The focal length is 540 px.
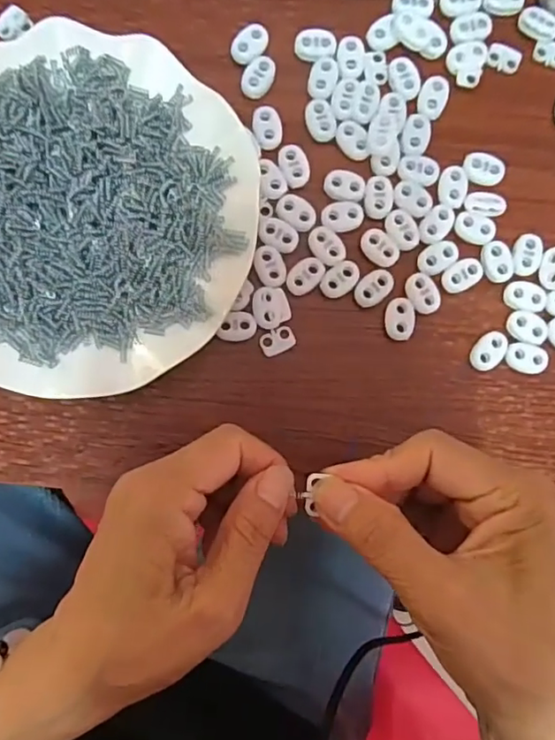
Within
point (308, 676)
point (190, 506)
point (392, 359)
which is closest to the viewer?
point (190, 506)

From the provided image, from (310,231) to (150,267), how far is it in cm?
8.9

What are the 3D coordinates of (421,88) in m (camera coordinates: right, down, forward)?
(0.078, -0.151, 0.323)

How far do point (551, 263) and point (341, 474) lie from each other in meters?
0.18

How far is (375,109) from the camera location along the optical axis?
318mm

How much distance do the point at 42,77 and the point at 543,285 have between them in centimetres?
28.5

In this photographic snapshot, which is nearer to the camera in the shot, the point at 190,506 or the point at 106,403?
the point at 190,506

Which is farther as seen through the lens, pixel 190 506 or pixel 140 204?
pixel 140 204

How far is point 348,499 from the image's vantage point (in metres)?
0.21

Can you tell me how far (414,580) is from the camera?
182mm

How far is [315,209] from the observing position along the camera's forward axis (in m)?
0.31

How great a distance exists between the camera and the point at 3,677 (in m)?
0.20

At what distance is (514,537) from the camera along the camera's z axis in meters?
0.19

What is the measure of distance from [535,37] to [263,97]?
0.15 meters

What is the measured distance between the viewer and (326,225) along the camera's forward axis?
0.31m

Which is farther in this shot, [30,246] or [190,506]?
[30,246]

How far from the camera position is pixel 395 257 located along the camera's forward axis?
30.9 cm

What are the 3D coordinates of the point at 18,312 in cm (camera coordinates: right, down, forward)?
(-13.3, -2.9, 27.5)

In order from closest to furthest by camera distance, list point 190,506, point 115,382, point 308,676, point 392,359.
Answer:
point 190,506 < point 115,382 < point 392,359 < point 308,676

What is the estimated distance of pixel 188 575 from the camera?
0.635 ft

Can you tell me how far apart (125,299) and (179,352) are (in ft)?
0.13

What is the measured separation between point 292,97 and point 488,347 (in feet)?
0.57

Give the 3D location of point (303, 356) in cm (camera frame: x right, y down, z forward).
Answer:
(1.4, -0.6, 30.2)
